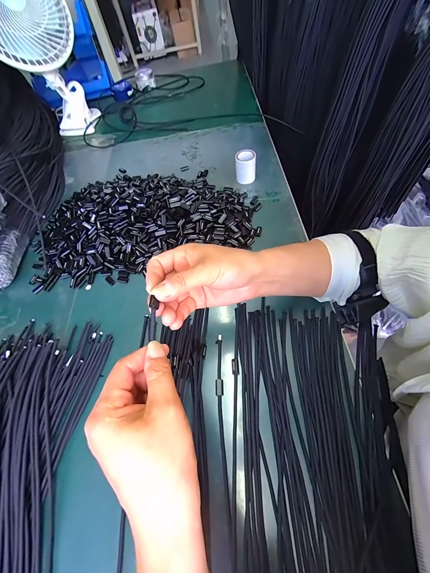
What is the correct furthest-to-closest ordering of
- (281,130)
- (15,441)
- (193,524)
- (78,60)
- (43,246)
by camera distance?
(78,60)
(281,130)
(43,246)
(15,441)
(193,524)

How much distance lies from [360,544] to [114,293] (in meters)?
0.42

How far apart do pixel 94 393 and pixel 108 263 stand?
21.5 cm

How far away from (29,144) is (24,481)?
638 millimetres

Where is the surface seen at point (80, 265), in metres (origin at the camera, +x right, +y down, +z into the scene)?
(-0.247, -0.038, 0.424)

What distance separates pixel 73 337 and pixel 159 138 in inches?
21.41

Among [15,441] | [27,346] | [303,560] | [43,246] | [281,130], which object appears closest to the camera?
[303,560]

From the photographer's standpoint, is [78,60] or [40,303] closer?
[40,303]

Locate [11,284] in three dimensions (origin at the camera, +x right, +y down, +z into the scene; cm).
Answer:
(-38.6, -0.4, 43.8)

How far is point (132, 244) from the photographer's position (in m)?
0.42

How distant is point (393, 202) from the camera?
77.3 cm

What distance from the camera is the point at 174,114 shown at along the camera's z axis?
2.370 ft

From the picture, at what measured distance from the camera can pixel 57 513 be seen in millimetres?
254

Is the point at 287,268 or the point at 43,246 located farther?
the point at 43,246

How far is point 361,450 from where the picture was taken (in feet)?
0.82

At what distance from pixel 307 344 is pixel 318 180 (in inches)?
16.76

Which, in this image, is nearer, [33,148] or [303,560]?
[303,560]

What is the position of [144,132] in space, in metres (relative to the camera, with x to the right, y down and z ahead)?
(-0.195, -0.428, 0.642)

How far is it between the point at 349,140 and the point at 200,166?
330mm

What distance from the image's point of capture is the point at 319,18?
1.418 ft

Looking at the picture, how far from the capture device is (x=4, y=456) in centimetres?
27.4

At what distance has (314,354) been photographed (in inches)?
12.16

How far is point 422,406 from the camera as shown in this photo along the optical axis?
0.22 metres
